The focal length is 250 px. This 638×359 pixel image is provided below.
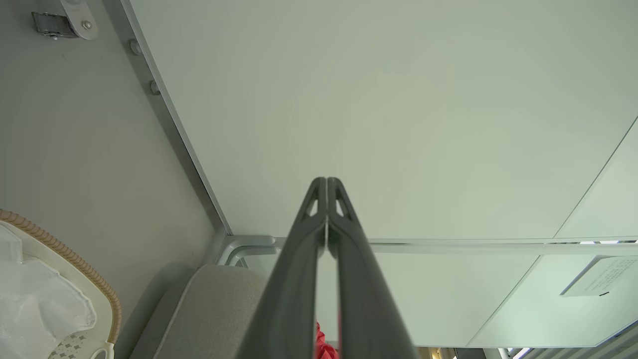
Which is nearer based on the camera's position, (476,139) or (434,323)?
(476,139)

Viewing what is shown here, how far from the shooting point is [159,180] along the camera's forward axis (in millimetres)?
666

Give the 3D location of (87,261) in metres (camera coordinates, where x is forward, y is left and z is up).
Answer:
(0.465, 0.468, -0.186)

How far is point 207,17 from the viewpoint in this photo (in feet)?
1.59

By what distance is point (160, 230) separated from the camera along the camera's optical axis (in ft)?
2.17

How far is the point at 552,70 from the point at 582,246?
2.148 feet

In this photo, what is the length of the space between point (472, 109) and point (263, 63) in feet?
1.56

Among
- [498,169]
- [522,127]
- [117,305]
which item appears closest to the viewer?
[117,305]

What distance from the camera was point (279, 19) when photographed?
0.48 metres

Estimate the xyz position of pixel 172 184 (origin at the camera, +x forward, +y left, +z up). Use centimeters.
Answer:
(71.5, 43.9, -4.3)

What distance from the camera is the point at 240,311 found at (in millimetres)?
562

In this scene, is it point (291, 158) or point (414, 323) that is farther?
point (414, 323)

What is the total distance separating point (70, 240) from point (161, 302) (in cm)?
27.6

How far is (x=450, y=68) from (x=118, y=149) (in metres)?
0.76

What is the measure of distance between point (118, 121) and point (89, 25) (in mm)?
211

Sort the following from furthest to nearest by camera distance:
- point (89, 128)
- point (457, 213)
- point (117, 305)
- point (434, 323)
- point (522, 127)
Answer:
point (434, 323)
point (457, 213)
point (522, 127)
point (89, 128)
point (117, 305)

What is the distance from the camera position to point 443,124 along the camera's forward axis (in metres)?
0.57

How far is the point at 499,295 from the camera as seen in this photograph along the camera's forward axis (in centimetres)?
95.1

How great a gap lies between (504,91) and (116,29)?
879mm

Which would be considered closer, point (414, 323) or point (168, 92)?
point (168, 92)

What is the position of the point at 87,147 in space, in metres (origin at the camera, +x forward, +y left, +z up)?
(0.472, 0.471, 0.046)

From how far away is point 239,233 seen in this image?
89.9 centimetres

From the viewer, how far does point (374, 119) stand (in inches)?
23.00
